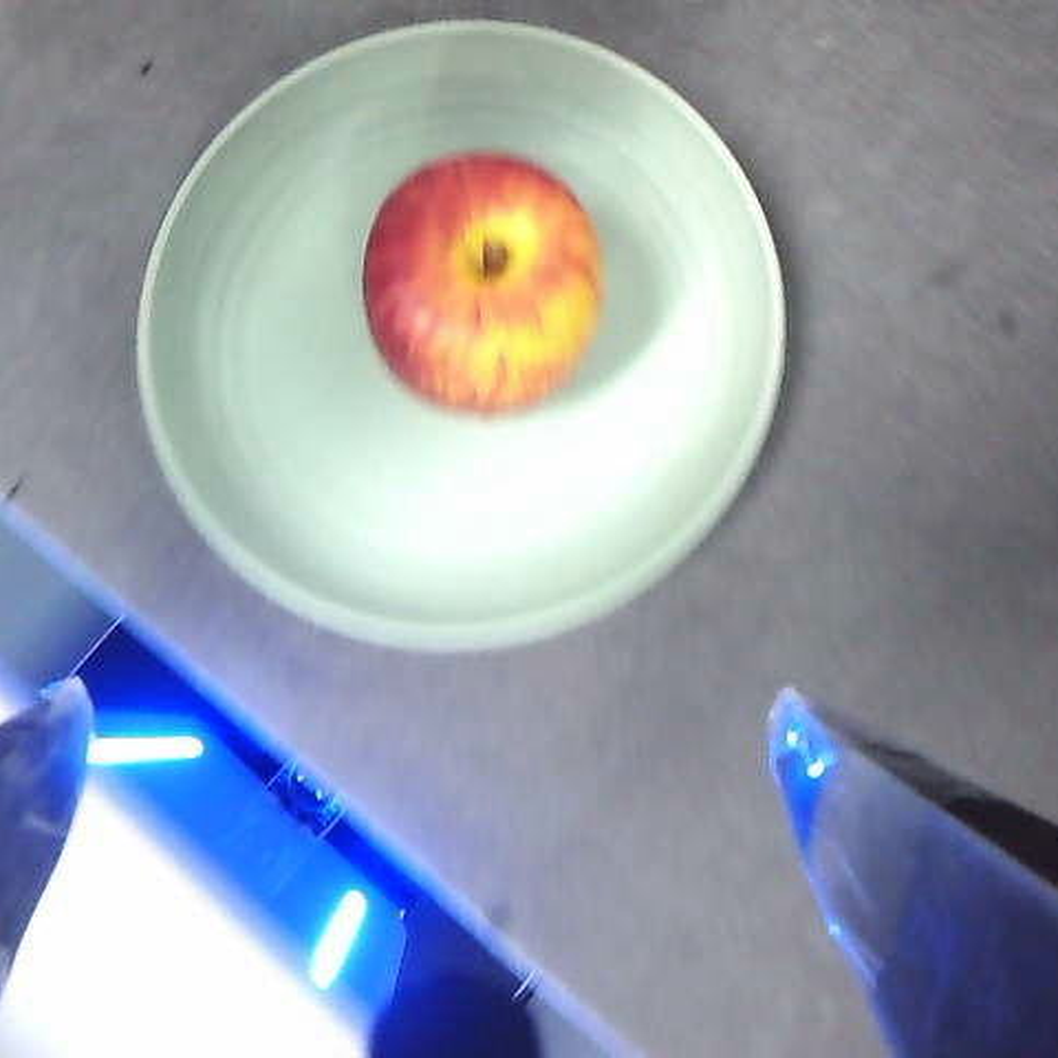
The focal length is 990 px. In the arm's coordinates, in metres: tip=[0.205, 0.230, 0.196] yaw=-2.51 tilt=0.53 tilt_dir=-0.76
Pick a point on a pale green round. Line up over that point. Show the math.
Pale green round: at (270, 486)
Going straight down, the gripper lands at: (491, 696)
Error right in the picture ≈ -0.074 m
Error up in the picture ≈ 0.069 m
Picture right, in the arm's axes = (cos(yaw), sin(yaw)) = (cos(-2.51), sin(-2.51)) = (-0.807, -0.590)
Picture up, in the arm's axes = (-sin(yaw), cos(yaw)) = (0.590, -0.807)
Move = error right × picture right + error up × picture up = -0.074 × (-0.807, -0.590) + 0.069 × (0.590, -0.807) = (0.100, -0.012) m
Goal = tip + move = (0.205, 0.230) + (0.100, -0.012) = (0.305, 0.218) m
Distance to move = √(0.100² + (-0.012)²) = 0.101 m
Lined up before moving (within 0.02 m)? 0.101 ≥ 0.02, so no
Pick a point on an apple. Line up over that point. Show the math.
Apple: at (486, 283)
Going straight down, the gripper lands at: (491, 696)
Error right in the picture ≈ 0.001 m
Error up in the picture ≈ 0.110 m
Picture right, in the arm's axes = (cos(yaw), sin(yaw)) = (cos(-2.51), sin(-2.51)) = (-0.807, -0.590)
Picture up, in the arm's axes = (-sin(yaw), cos(yaw)) = (0.590, -0.807)
Move = error right × picture right + error up × picture up = 0.001 × (-0.807, -0.590) + 0.110 × (0.590, -0.807) = (0.064, -0.089) m
Goal = tip + move = (0.205, 0.230) + (0.064, -0.089) = (0.269, 0.141) m
Distance to move = √(0.064² + (-0.089)²) = 0.110 m
Lined up before moving (within 0.02 m)? 0.110 ≥ 0.02, so no
